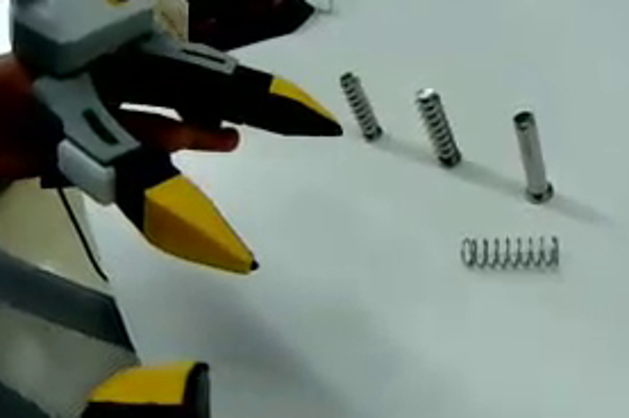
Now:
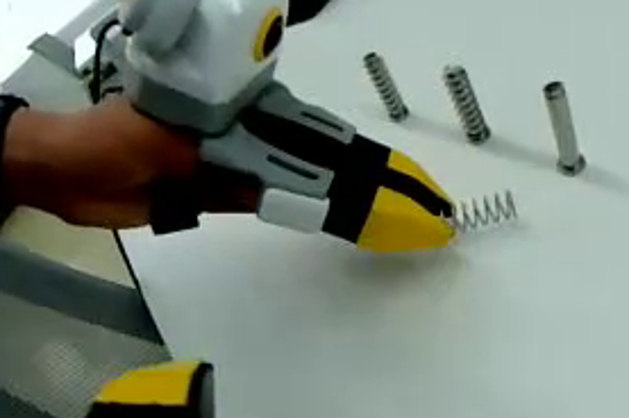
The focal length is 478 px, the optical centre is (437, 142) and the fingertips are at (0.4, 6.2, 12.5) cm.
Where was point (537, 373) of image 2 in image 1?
[506, 393]
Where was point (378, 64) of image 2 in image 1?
[353, 85]
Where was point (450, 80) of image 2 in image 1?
[424, 105]
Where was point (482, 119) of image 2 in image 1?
[454, 144]
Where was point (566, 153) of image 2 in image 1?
[534, 181]
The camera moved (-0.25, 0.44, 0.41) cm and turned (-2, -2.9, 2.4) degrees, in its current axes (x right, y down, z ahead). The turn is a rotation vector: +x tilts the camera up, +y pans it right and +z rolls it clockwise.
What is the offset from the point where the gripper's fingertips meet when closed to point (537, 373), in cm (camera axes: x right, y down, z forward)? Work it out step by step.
In image 1: (506, 393)
Lens distortion: too large to triangulate
Estimated depth: about 18.8 cm
Right of the camera: about 4.3 cm
Down from the camera: about 10.1 cm
From the fingertips = (right, down, depth) - fingertips = (4.3, 10.1, 18.8) - (0.4, 6.2, 12.5) = (3.9, 3.9, 6.3) cm
Is that point where the fingertips would close? no
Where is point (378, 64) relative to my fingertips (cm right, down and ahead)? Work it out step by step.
In image 1: (353, 85)
Lens distortion: small
Corrected for the turn = (353, 85) rotated by (2, 2.9, -2.4) degrees = (375, 72)
Parallax in y = 72 - 64 = 8 px, too small to triangulate
Estimated depth: about 34.4 cm
Right of the camera = (x - centre x) * depth / focal length = (378 - 437) * 34.4 / 478 = -4.2 cm
Down from the camera = (y - centre y) * depth / focal length = (64 - 142) * 34.4 / 478 = -5.6 cm
From the fingertips = (right, down, depth) - fingertips = (-4.2, -5.6, 34.4) - (0.4, 6.2, 12.5) = (-4.6, -11.8, 21.9) cm
Is that point where the fingertips would close? no
